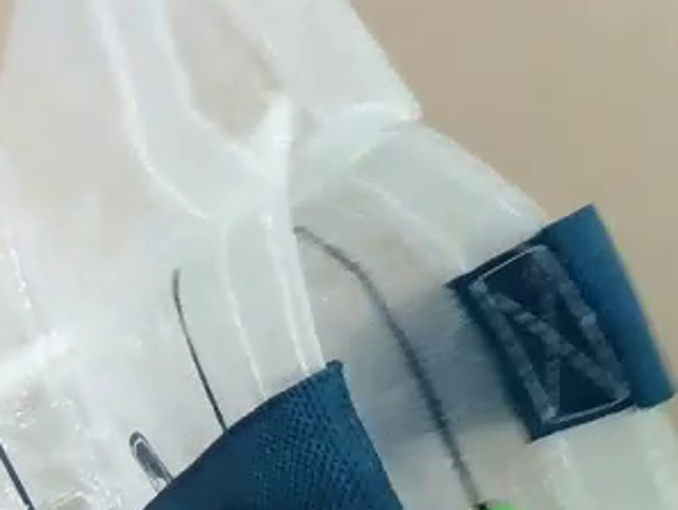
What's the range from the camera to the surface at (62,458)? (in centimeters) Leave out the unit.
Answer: 32.5
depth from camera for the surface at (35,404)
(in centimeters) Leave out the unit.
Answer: 32.4
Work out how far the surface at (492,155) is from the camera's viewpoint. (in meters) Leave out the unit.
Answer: 0.436
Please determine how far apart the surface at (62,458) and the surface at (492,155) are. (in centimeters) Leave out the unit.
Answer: 26.5
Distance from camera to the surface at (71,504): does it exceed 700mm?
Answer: No
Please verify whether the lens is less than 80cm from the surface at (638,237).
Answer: Yes
